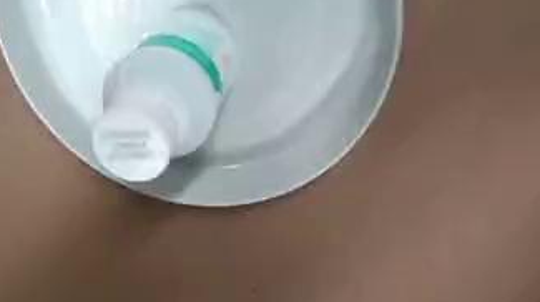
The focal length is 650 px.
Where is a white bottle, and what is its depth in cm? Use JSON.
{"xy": [165, 90], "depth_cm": 23.5}
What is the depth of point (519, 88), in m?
0.309
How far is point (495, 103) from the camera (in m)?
0.314
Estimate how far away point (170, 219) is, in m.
0.368
